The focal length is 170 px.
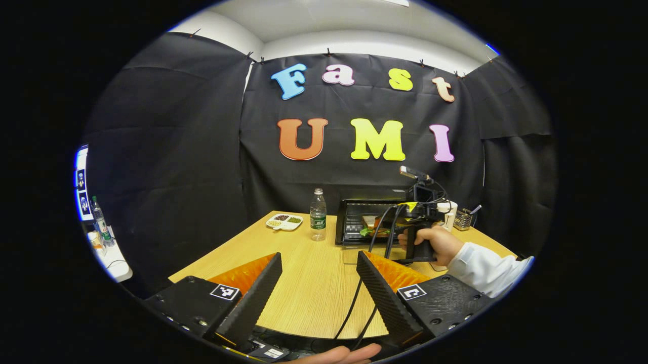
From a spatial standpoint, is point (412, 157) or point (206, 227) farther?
point (412, 157)

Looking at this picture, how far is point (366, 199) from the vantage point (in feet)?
1.639

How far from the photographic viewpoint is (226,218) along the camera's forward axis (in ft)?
2.690

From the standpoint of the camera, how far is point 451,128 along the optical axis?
2.545ft

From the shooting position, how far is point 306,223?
2.450 feet

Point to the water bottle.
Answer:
[318,215]

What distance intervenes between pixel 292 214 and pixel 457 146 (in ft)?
3.902

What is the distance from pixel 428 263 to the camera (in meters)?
0.367

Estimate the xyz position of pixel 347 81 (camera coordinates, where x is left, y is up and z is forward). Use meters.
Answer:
(-0.171, 0.797, 0.863)

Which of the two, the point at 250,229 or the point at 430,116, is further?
the point at 430,116

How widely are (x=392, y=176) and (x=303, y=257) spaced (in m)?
0.738

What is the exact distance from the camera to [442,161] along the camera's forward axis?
815mm

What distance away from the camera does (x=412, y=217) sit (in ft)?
0.908

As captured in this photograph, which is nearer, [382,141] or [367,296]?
[367,296]

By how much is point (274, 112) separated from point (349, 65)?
677 millimetres

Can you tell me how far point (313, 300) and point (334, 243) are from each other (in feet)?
0.988

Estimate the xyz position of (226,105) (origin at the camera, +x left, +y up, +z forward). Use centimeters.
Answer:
(56.5, 53.7, 71.7)

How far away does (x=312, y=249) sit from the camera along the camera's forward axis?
1.668 feet
